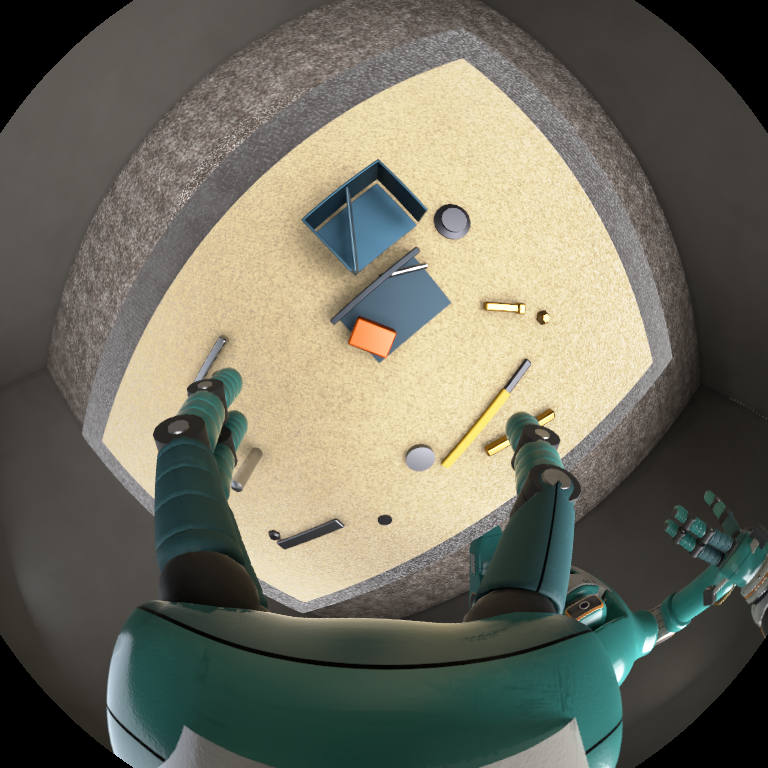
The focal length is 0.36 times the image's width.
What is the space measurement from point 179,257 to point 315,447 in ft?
1.171

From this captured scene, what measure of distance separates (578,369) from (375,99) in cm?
50.8

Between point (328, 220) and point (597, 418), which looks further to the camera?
point (597, 418)

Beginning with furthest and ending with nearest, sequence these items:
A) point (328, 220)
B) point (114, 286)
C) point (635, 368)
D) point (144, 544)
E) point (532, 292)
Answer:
1. point (144, 544)
2. point (114, 286)
3. point (635, 368)
4. point (532, 292)
5. point (328, 220)

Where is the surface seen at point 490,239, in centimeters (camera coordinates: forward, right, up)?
(30.7, 13.8, 18.8)

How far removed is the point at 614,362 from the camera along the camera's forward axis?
0.370 metres

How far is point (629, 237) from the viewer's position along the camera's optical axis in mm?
302

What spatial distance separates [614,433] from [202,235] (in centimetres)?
203.1

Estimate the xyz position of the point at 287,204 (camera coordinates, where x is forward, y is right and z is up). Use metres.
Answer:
(0.283, -0.122, 0.226)

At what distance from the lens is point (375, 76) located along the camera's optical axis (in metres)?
0.219

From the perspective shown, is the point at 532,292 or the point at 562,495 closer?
the point at 562,495

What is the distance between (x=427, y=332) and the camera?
346 millimetres

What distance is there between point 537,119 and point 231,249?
1.658 ft

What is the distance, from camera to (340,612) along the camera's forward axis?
5.854 ft

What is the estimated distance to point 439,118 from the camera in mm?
245

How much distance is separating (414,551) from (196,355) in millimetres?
530

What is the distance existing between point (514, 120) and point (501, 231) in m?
0.200

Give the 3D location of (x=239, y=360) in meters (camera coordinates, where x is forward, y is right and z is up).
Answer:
(0.347, -0.200, 0.033)

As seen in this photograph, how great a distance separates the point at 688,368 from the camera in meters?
1.172

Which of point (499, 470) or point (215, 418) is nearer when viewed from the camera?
point (215, 418)

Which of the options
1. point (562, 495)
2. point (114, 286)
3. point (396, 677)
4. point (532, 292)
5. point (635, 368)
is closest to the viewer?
point (396, 677)

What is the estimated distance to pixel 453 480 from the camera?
1.400 ft

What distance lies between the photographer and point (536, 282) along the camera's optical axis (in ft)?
1.070
